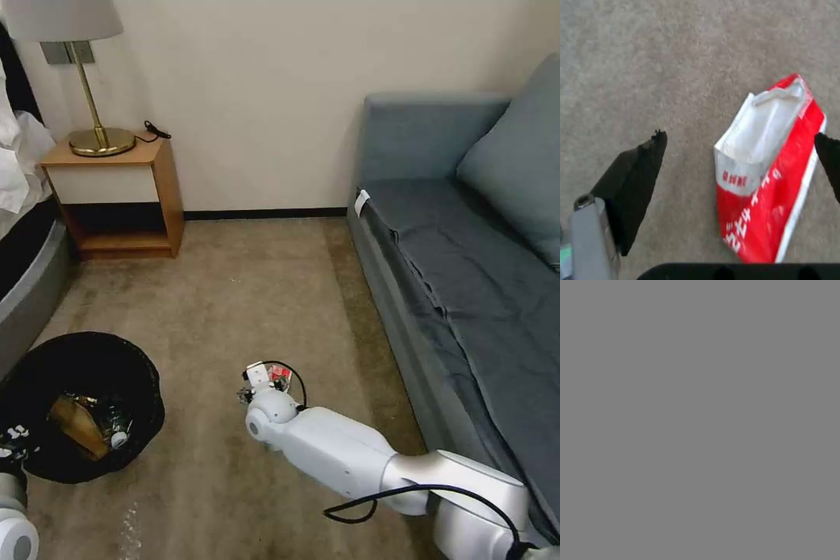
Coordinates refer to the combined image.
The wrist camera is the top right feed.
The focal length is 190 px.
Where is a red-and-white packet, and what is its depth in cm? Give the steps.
Pixel: (768, 167)
Opposite edges: (713, 149), (811, 180)
Size in the image = sqrt((811 - 713)^2 + (180 - 149)^2) = 103 px
Actual size: about 10.2 cm
Depth = focal length * actual size / size in the image = 190 * 10.2 / 103 = 18.8 cm
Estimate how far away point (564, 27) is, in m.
0.191
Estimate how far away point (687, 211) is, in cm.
17.4
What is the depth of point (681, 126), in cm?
19.2
